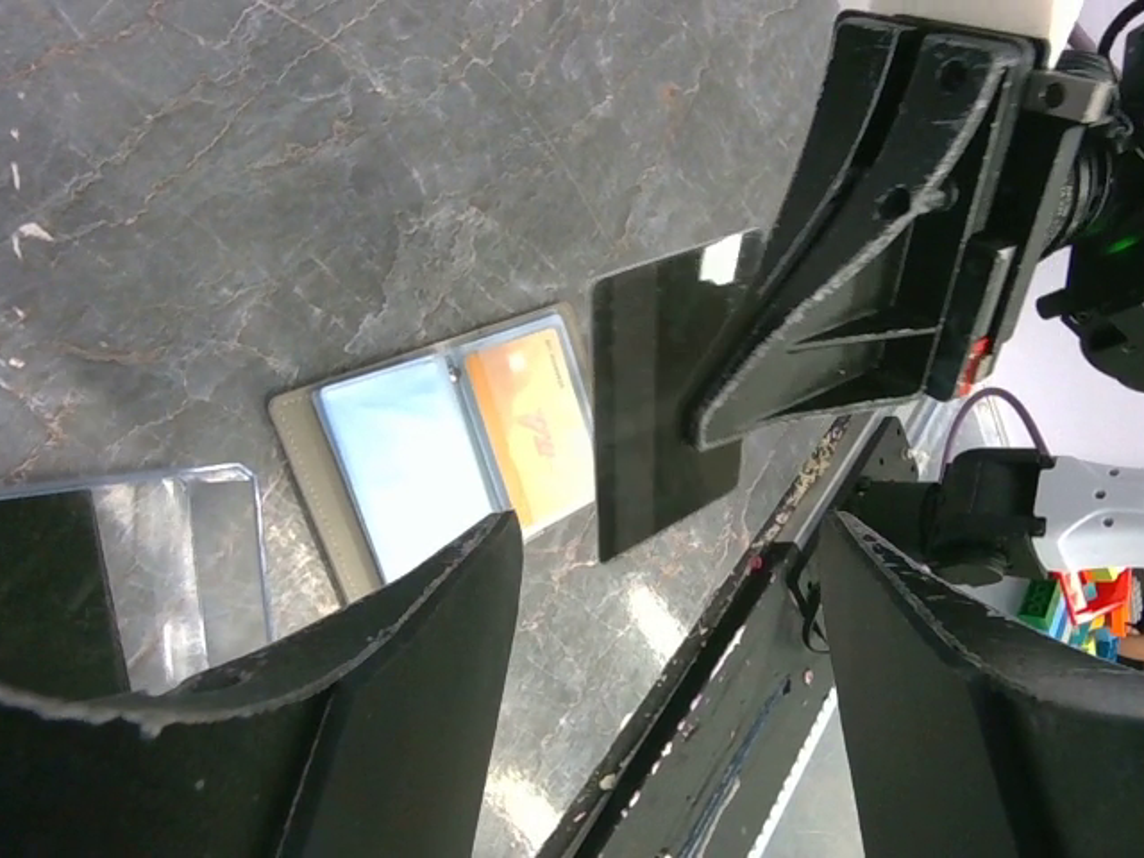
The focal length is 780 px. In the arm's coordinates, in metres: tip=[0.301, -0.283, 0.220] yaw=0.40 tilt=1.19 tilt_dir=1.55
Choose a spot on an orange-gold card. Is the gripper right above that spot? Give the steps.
Orange-gold card: pixel (517, 370)
Going straight down, the gripper lands at: (279, 530)
Offset right in the picture ≈ 0.103 m
Offset up in the picture ≈ 0.078 m
Picture right, in the arm's axes = (cos(yaw), sin(yaw)) = (cos(0.40), sin(0.40)) = (0.921, 0.389)
Picture up, in the arm's axes = (-sin(yaw), cos(yaw)) = (-0.389, 0.921)
Move = offset right * picture right + offset up * picture up = 0.103 * (0.921, 0.389) + 0.078 * (-0.389, 0.921) = (0.065, 0.112) m
Goal = tip + move = (0.301, -0.283) + (0.065, 0.112) = (0.366, -0.171) m
Distance to move = sqrt(0.065^2 + 0.112^2) = 0.129 m
Lined up (within 0.02 m)? 0.129 >= 0.02, so no
